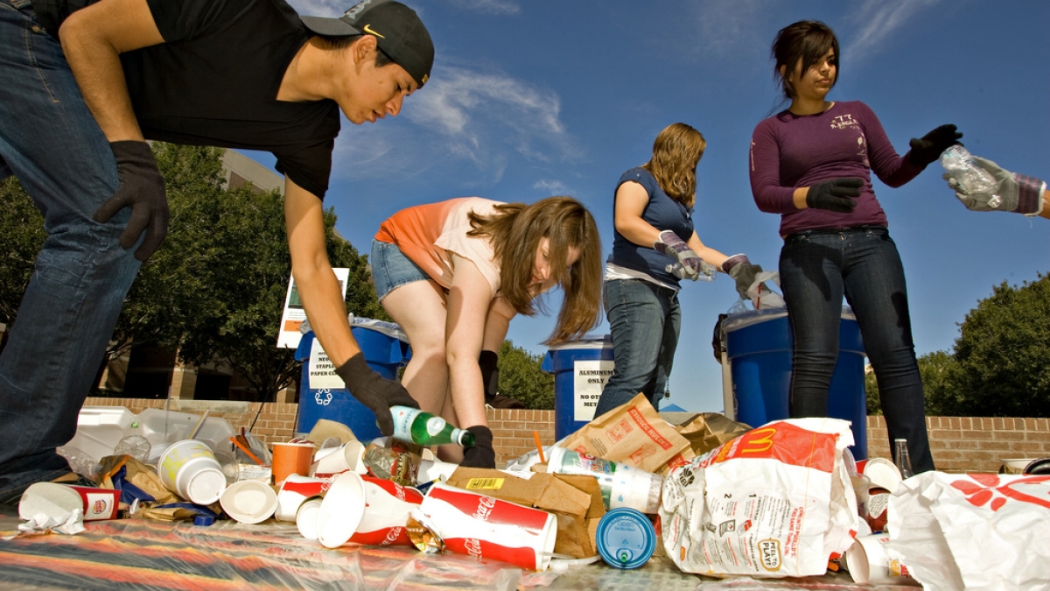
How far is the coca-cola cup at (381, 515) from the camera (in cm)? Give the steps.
Edge pixels: (391, 480), (378, 545)
Physical size ≈ 14.3 cm
Apparent size = √((391 - 378)² + (545 - 480)²) = 66 px
Focal length ≈ 620 px
Depth = focal length · physical size / apparent size = 620 · 14.3 / 66 = 134.3 cm
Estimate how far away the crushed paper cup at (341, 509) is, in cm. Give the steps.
Edge pixels: (359, 474), (323, 546)
Physical size ≈ 17.0 cm
Apparent size = √((359 - 323)² + (546 - 474)²) = 80 px
Depth = focal length · physical size / apparent size = 620 · 17.0 / 80 = 131.8 cm
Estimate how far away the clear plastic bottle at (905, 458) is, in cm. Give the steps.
Edge pixels: (897, 438), (907, 478)
Physical size ≈ 13.0 cm
Apparent size = √((907 - 897)² + (478 - 438)²) = 41 px
Depth = focal length · physical size / apparent size = 620 · 13.0 / 41 = 196.6 cm
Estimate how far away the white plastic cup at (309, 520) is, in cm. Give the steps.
Edge pixels: (316, 496), (310, 539)
Physical size ≈ 9.9 cm
Apparent size = √((316 - 310)² + (539 - 496)²) = 43 px
Depth = focal length · physical size / apparent size = 620 · 9.9 / 43 = 142.7 cm
